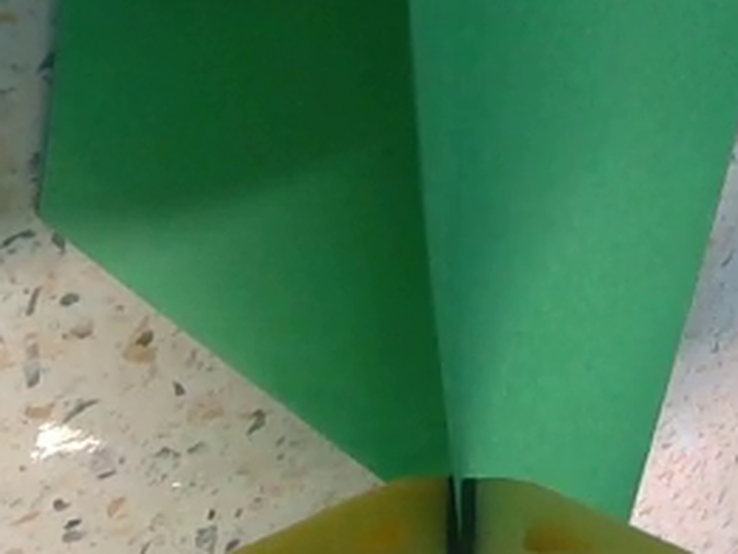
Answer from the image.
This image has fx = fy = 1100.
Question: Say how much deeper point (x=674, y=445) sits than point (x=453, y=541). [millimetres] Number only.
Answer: 163

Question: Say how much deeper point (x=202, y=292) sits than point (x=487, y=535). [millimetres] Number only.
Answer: 21

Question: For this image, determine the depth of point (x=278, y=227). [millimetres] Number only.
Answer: 94

